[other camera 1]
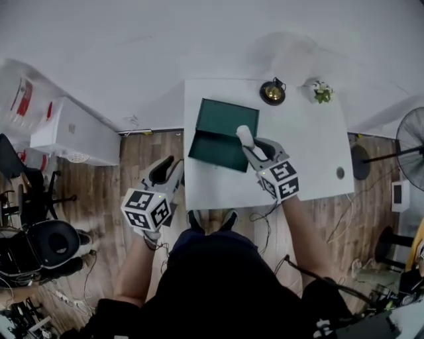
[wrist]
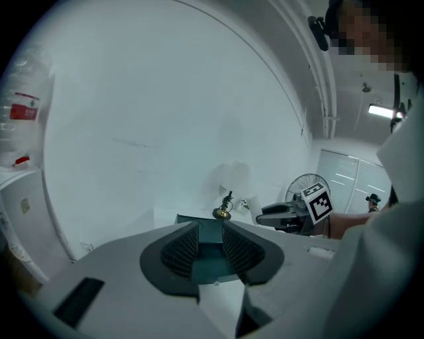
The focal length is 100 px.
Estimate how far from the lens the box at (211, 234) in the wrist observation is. The depth is 392 millimeters.
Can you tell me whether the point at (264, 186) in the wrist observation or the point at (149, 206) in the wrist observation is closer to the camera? The point at (149, 206) in the wrist observation is closest.
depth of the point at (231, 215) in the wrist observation About 797 millimeters.
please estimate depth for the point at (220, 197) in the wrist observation Approximately 736 millimeters.
